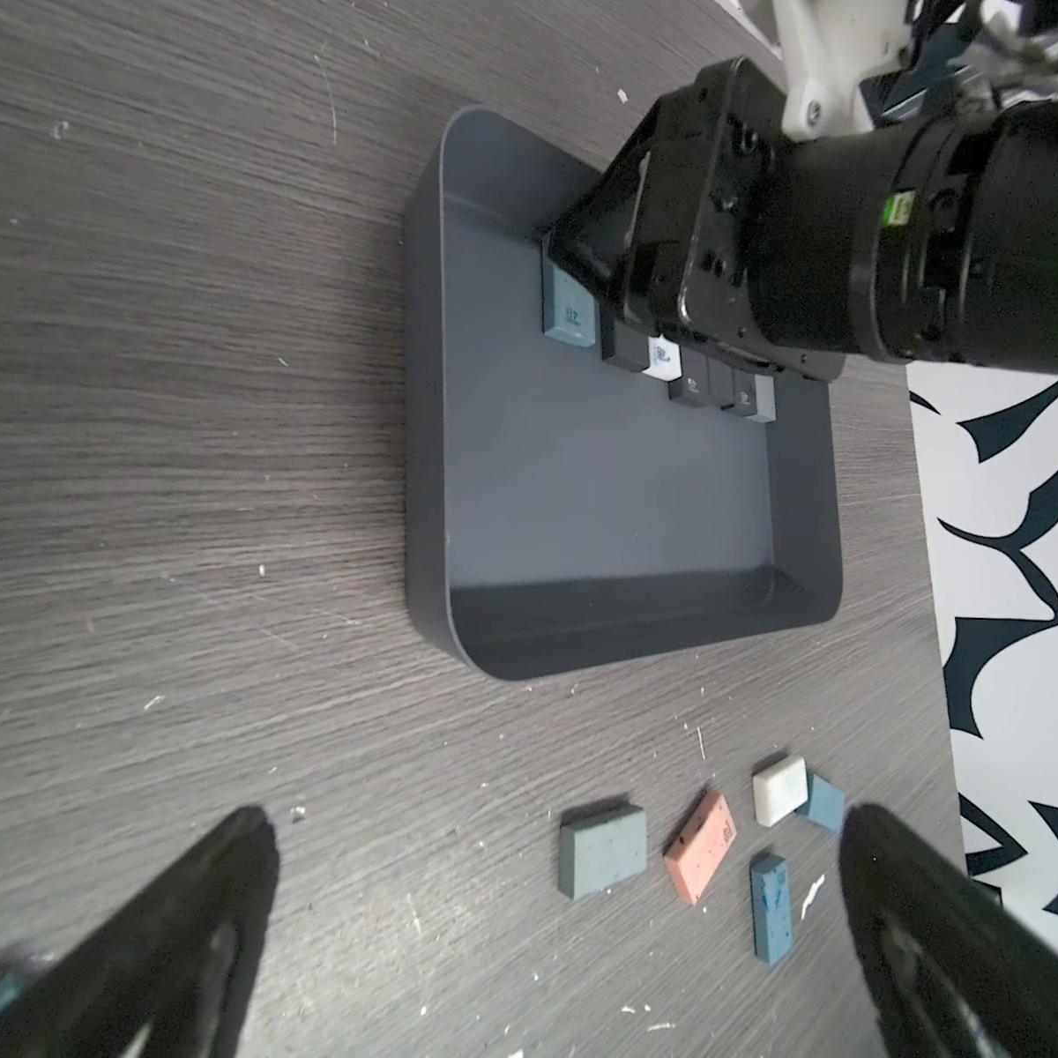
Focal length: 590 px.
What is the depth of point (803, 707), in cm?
39.7
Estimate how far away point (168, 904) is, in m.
0.072
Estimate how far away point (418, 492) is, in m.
0.205
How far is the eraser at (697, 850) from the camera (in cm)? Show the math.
True size ≈ 4.9 cm
Edges: (675, 888), (726, 802)
Size in pixels = √((726 - 675)² + (888 - 802)²) = 100 px
Distance = focal length × true size / size in pixels = 590 × 4.9 / 100 = 28.9 cm
